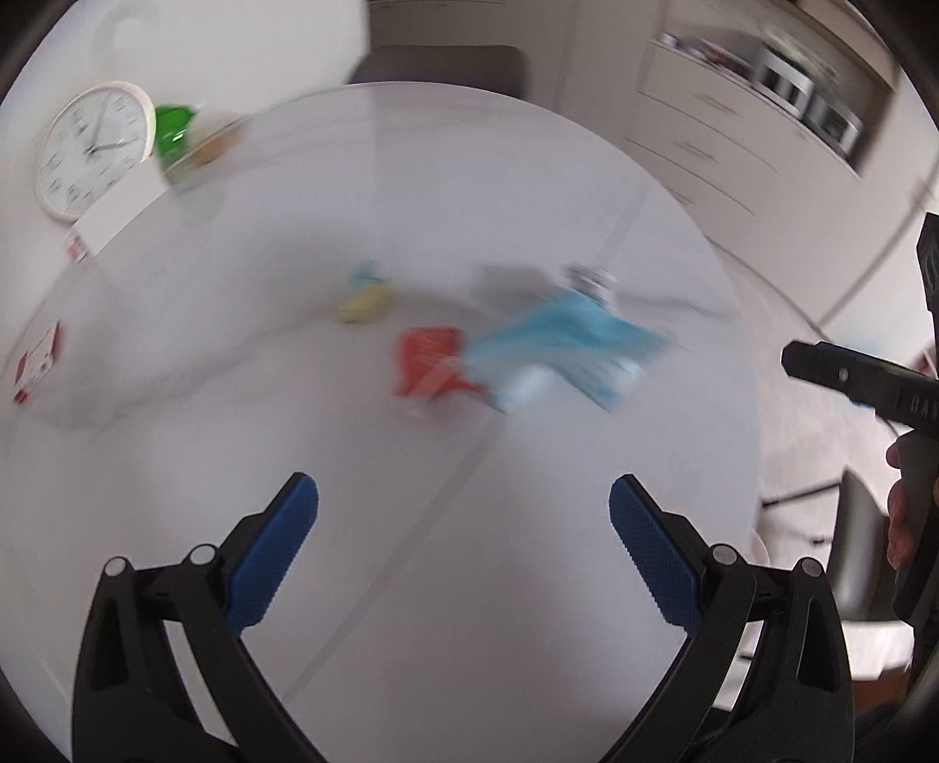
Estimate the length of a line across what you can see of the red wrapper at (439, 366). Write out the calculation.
True size ≈ 5.2 cm
Edges: (438, 327), (440, 395)
Size in the image = √((440 − 438)² + (395 − 327)²) = 68 px
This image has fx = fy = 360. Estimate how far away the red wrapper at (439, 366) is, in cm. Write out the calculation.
Distance = focal length × true size ÷ size in the image = 360 × 5.2 ÷ 68 = 27.5 cm
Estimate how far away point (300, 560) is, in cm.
20.3
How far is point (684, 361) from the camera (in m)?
0.293
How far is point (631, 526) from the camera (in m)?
0.094
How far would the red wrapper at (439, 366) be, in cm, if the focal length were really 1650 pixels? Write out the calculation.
Distance = focal length × true size ÷ size in the image = 1650 × 5.2 ÷ 68 = 126.2 cm
